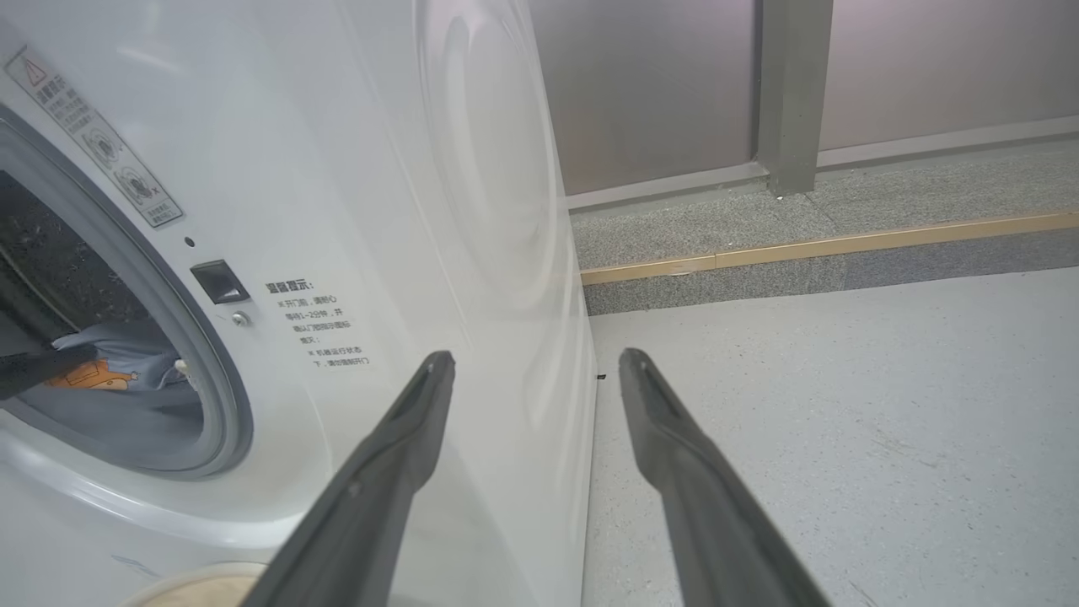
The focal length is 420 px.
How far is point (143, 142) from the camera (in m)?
0.15
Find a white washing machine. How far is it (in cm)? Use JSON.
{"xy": [293, 146], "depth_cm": 14.4}
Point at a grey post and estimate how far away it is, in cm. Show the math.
Location: (796, 116)
Edges: (759, 96), (823, 97)
Size in pixels = √((823 − 759)² + (97 − 96)²) = 64 px
Actual size ≈ 12.8 cm
Depth = focal length × actual size / size in pixels = 420 × 12.8 / 64 = 84.0 cm
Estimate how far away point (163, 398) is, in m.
0.38
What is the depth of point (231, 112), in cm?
14.0
